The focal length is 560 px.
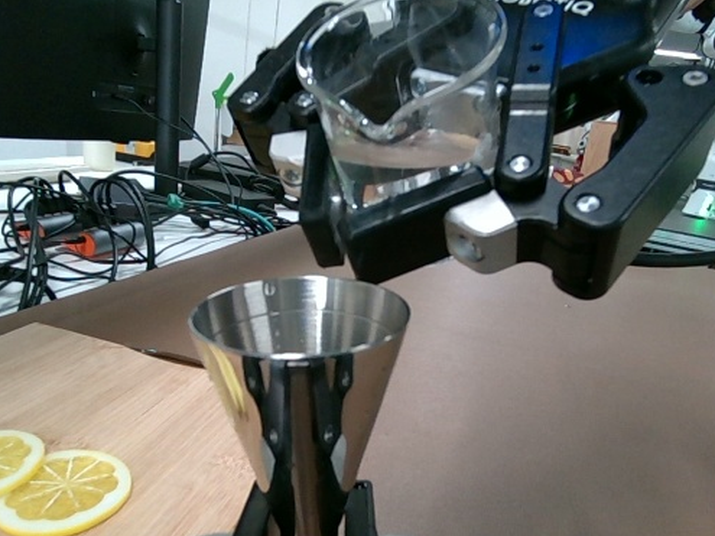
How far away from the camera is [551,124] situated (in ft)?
0.51

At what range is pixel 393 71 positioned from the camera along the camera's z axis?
15.5 centimetres

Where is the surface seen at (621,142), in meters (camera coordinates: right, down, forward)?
(0.080, -0.038, 0.172)

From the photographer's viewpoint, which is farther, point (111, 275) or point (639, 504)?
point (111, 275)

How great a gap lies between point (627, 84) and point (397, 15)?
71 millimetres

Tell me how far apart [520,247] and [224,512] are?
18.8cm

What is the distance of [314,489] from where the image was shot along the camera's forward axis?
0.388 feet

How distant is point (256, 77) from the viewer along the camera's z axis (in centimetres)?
19.8

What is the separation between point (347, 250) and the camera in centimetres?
16.0

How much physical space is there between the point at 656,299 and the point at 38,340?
0.83m

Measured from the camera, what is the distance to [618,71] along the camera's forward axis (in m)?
0.17

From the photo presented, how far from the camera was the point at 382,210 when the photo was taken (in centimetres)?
15.6

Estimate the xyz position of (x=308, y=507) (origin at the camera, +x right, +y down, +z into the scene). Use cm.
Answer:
(-1.1, 5.3, 12.0)

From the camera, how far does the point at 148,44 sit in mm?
976

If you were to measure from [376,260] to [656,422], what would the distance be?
397 mm

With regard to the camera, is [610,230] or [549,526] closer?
[610,230]

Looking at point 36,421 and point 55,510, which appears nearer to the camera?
point 55,510

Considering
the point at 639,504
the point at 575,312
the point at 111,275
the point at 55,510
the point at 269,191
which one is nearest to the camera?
the point at 55,510

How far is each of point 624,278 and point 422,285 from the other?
0.44m

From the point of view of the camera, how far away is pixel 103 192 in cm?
72.3

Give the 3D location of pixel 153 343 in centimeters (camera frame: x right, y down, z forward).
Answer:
(-16.7, 6.2, 45.1)

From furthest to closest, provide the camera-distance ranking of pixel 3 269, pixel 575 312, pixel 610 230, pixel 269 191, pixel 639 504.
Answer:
1. pixel 269 191
2. pixel 575 312
3. pixel 3 269
4. pixel 639 504
5. pixel 610 230

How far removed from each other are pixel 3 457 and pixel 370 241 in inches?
8.87
